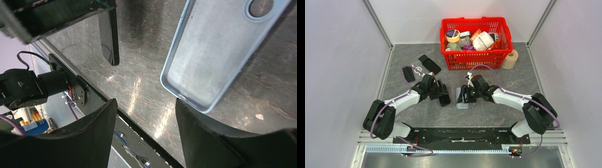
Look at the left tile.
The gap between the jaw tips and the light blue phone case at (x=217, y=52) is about 9.0 cm.
